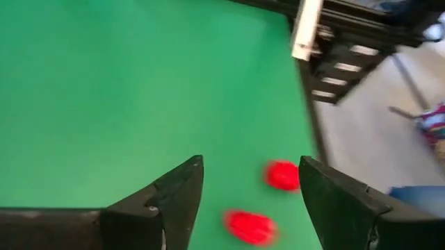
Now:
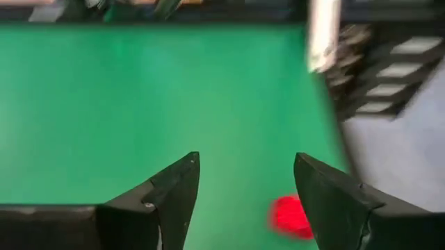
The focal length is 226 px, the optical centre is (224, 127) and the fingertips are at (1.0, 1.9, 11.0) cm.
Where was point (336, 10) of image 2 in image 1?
[318, 13]
